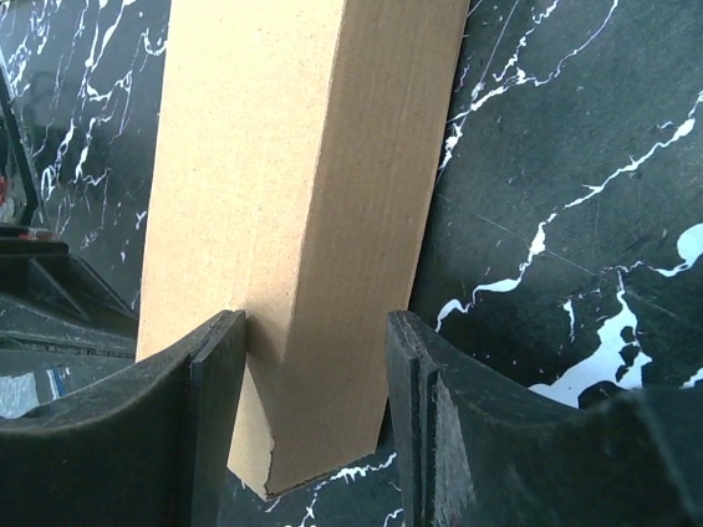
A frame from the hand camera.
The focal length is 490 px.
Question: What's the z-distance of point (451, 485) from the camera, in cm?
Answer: I'd estimate 8.3 cm.

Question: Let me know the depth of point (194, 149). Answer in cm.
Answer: Roughly 16.5 cm.

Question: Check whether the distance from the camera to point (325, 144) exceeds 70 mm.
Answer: Yes

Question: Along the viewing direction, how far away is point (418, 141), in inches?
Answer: It's roughly 5.9 in from the lens.

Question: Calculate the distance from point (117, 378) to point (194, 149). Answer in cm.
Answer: Just about 9.6 cm.

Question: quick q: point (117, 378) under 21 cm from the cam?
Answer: Yes

